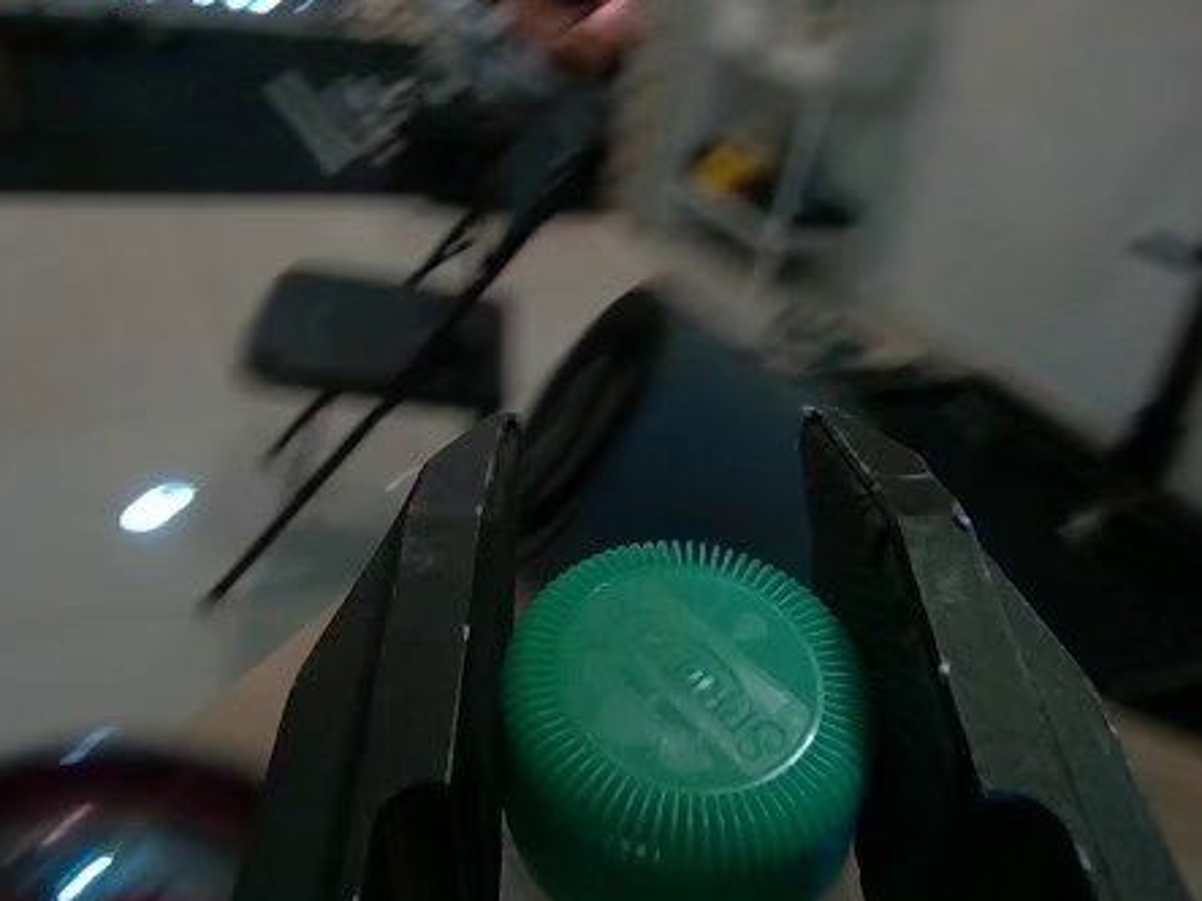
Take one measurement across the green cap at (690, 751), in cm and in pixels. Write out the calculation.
Physical span ~ 2.5 cm
Endpoints: (508, 751), (866, 751)
Span in the image = 866 - 508 = 358 px
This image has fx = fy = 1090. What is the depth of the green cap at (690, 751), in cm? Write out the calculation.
Distance = focal length * physical span / span in the image = 1090 * 2.5 / 358 = 7.6 cm
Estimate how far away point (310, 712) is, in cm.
7.2
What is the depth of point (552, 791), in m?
0.074
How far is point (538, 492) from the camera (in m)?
0.436
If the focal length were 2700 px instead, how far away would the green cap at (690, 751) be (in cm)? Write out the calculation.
Distance = focal length * physical span / span in the image = 2700 * 2.5 / 358 = 18.9 cm
